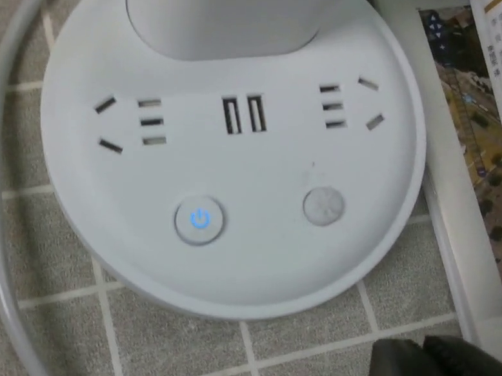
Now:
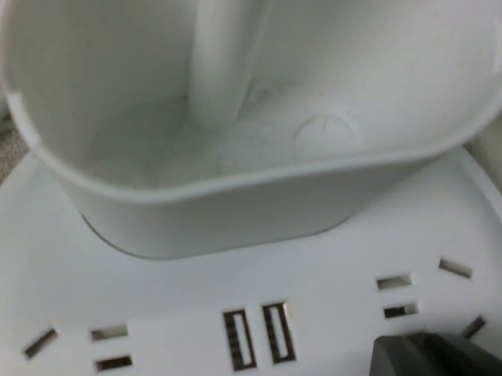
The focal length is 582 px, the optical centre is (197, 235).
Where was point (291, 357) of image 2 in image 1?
[264, 129]
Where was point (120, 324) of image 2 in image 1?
[157, 98]
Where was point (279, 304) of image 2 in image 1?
[257, 97]
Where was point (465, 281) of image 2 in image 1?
[374, 92]
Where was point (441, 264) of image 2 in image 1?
[359, 80]
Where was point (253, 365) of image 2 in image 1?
[239, 132]
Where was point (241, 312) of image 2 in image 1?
[233, 99]
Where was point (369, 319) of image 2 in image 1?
[314, 110]
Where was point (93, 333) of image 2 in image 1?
[139, 102]
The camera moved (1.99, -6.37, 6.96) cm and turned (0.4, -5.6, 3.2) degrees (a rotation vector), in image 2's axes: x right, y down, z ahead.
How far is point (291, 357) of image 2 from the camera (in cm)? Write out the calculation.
In image 1: (264, 129)
Lens distortion: small
Corrected for the turn = (264, 129) rotated by (-0.4, 5.6, -3.2) degrees = (316, 126)
Disparity in y = 126 - 357 = -231 px
Pixels from centre = 126 - 235 = -109 px
Depth = (focal length * move down - pixels from centre * move ahead) / disparity = (582 * (-6.37) - (-109) * 6.96) / (-231) = (-3707.34 - (-758.64)) / (-231) = -2948.7 / (-231) = 12.8 cm
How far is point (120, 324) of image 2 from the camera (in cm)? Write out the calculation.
In image 1: (157, 98)
Lens distortion: small
Corrected for the turn = (157, 98) rotated by (-0.4, 5.6, -3.2) degrees = (207, 103)
Disparity in y = 103 - 324 = -221 px
Pixels from centre = 103 - 235 = -132 px
Depth = (focal length * move down - pixels from centre * move ahead) / disparity = (582 * (-6.37) - (-132) * 6.96) / (-221) = (-3707.34 - (-918.72)) / (-221) = -2788.62 / (-221) = 12.6 cm
